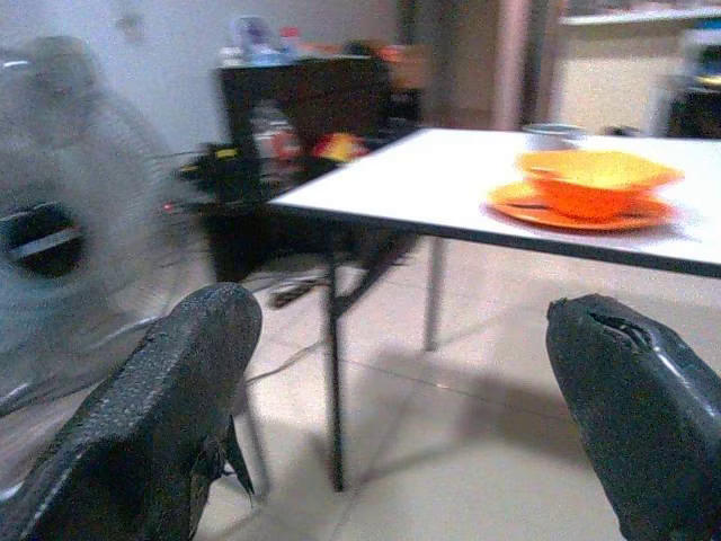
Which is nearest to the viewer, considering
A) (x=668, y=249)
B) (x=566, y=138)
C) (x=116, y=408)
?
(x=116, y=408)

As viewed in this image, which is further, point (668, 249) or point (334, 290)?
point (334, 290)

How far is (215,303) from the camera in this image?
8.7cm

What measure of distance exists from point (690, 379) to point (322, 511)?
39.30 inches

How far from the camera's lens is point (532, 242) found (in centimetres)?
53.8

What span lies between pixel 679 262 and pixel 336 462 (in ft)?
2.43

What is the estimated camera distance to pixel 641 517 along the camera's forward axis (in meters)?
0.07

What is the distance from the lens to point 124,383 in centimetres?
6.2

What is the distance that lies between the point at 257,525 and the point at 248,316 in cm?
97.4

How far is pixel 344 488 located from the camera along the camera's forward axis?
3.226 ft

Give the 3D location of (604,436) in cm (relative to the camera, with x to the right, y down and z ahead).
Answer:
(4.1, 2.8, 7.9)

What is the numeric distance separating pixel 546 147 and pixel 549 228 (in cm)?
25.0

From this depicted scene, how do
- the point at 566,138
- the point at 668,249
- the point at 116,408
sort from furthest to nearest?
the point at 566,138 → the point at 668,249 → the point at 116,408

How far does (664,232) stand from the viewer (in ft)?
1.76

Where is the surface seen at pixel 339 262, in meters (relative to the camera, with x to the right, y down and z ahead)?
(-0.042, -0.014, 0.764)

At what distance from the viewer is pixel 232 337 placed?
0.09 m

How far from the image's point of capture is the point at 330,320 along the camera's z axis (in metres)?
0.81

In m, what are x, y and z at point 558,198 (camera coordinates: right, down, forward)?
(0.236, -0.088, 0.564)

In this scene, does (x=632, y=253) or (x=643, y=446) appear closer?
(x=643, y=446)

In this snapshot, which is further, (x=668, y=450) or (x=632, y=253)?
(x=632, y=253)

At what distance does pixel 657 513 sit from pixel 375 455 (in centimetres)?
107.0

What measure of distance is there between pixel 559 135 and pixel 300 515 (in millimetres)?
859

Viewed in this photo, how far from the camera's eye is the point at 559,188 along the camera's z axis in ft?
1.81
